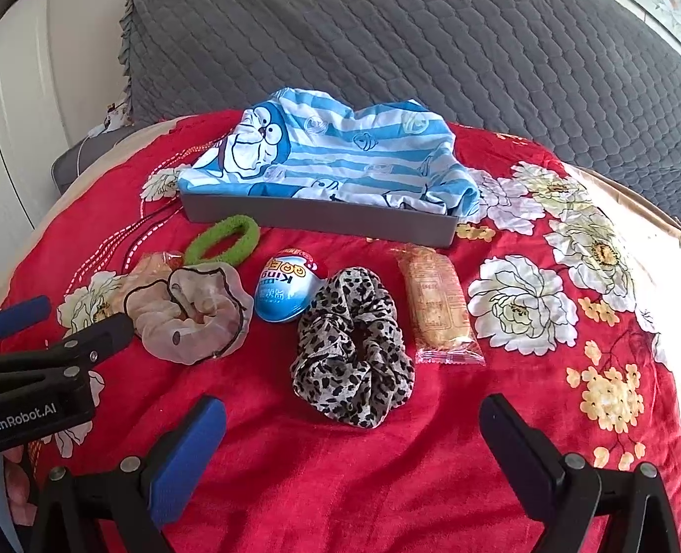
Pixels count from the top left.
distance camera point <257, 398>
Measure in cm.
Looks like 18.7 centimetres.
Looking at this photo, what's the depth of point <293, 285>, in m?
Estimated at 0.212 metres.
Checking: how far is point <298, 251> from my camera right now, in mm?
Roughly 232 millimetres from the viewpoint.
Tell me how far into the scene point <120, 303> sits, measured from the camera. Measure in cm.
The camera is 22.0 centimetres from point <120, 303>.
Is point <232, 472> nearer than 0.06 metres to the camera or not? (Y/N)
N
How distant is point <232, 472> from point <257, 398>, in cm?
About 5.4 centimetres apart.
